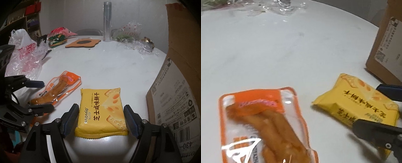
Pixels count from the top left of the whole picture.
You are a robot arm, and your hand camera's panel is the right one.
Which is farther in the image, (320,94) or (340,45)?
(340,45)

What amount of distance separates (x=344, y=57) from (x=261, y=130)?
0.687 ft

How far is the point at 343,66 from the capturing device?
26.2cm

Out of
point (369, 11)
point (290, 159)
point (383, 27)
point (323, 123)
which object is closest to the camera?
point (290, 159)

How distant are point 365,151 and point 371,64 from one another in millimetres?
151

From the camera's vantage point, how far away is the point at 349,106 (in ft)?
0.526

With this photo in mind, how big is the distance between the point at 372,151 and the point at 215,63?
22.1 centimetres

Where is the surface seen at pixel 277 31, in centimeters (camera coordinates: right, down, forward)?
(-4.4, -10.3, 33.2)

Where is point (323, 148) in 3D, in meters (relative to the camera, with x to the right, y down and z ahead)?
(0.021, 0.056, 0.137)

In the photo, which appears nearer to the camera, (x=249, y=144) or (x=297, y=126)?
(x=249, y=144)

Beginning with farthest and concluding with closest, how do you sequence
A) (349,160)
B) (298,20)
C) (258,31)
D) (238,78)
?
(298,20) → (258,31) → (238,78) → (349,160)

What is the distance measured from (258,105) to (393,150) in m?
0.121

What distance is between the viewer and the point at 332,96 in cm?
16.9

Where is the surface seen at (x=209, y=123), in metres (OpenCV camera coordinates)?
(-0.084, 0.036, 0.133)

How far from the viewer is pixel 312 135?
146mm

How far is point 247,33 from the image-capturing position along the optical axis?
307 mm

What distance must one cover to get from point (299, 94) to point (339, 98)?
45mm

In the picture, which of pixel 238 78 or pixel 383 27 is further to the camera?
pixel 383 27

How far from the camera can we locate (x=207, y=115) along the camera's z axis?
5.53 inches

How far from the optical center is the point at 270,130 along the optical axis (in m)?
0.125

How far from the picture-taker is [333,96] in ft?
0.556

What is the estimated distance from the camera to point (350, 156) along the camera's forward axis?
5.34 inches
